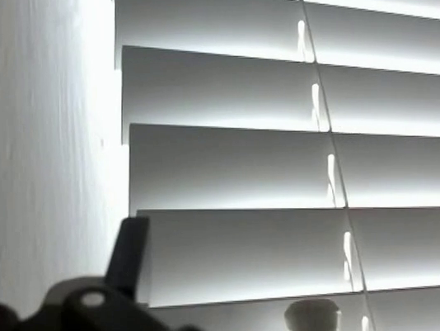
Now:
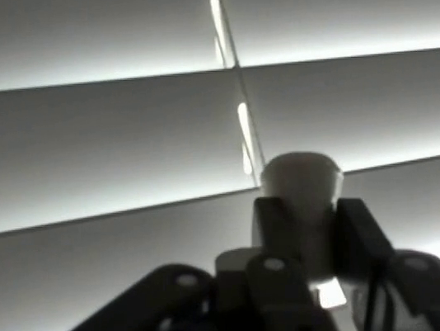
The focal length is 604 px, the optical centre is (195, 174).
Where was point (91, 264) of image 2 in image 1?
out of view
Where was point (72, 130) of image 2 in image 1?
[243, 239]
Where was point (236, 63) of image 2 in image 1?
[345, 205]
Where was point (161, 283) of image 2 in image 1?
on the gripper
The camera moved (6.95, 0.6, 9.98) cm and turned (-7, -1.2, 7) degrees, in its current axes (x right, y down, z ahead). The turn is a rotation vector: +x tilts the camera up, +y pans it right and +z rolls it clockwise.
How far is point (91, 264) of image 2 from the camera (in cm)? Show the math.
Same point in image 1: out of view, so can't triangulate
Depth: about 18.2 cm
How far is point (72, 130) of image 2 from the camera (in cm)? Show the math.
Same point in image 1: (243, 239)
Lens distortion: small
Without the rotation = (243, 239) rotated by (7, 1.2, -7) degrees = (259, 158)
Disparity in x = 259 - 72 = 187 px
Pixels from centre = 259 - 195 = 64 px
Depth = (focal length * move right - pixels from centre * move ahead) / disparity = (604 * 6.95 - 64 * 9.98) / 187 = (4197.8 - 638.72) / 187 = 3559.08 / 187 = 19.0 cm
